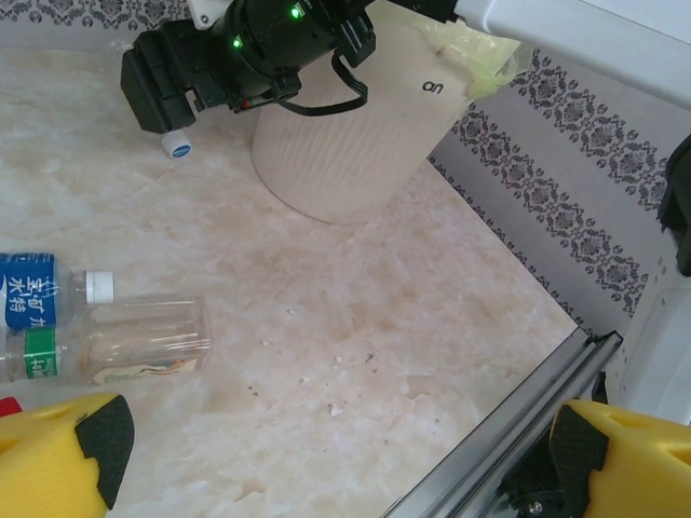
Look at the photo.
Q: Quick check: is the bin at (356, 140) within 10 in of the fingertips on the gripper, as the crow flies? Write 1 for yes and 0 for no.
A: 0
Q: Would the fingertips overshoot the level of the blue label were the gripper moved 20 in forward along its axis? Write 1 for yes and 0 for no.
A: 1
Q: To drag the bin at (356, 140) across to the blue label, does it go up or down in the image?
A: down
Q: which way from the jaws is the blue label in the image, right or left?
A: left
